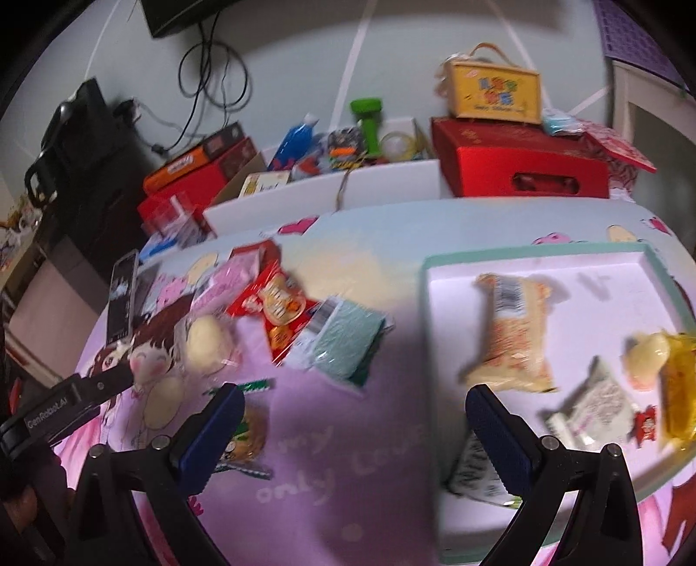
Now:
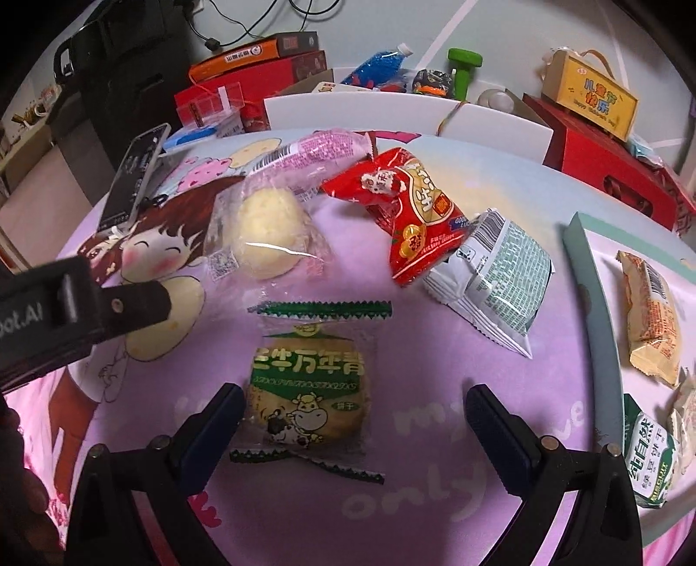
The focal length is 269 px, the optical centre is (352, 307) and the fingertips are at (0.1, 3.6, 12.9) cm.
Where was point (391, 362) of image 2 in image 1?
[277, 412]
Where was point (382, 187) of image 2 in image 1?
[253, 308]
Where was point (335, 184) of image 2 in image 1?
[233, 308]
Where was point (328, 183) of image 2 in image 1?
[230, 307]
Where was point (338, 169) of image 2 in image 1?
[236, 294]
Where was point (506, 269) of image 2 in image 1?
[329, 344]
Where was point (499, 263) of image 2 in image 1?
[324, 340]
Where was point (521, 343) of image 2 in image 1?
[353, 389]
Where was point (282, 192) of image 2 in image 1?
[207, 319]
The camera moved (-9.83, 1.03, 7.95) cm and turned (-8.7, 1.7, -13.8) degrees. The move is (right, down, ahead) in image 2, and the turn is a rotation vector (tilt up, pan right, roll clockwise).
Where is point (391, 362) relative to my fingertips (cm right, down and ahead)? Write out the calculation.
In image 1: (277, 412)
Lens distortion: too large to triangulate
Depth by eye ≈ 12.1 cm
Right of the camera = (x - centre x) * depth / focal length = (391 - 352) * 12.1 / 269 = 1.8 cm
Down from the camera = (y - centre y) * depth / focal length = (362 - 307) * 12.1 / 269 = 2.5 cm
From the fingertips = (right, down, depth) - fingertips = (1.8, 2.5, 12.1) - (0.1, 3.6, 12.9) = (1.7, -1.1, -0.8) cm
Between the fingers? maybe
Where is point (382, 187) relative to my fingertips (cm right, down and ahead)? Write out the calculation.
In image 1: (253, 308)
Lens distortion: too large to triangulate
Depth by eye ≈ 12.9 cm
Right of the camera ≈ 1.6 cm
Down from the camera ≈ -6.2 cm
From the fingertips = (right, down, depth) - fingertips = (1.6, -6.2, 12.9) - (0.1, 3.6, 12.9) = (1.5, -9.8, 0.0) cm
Between the fingers? no
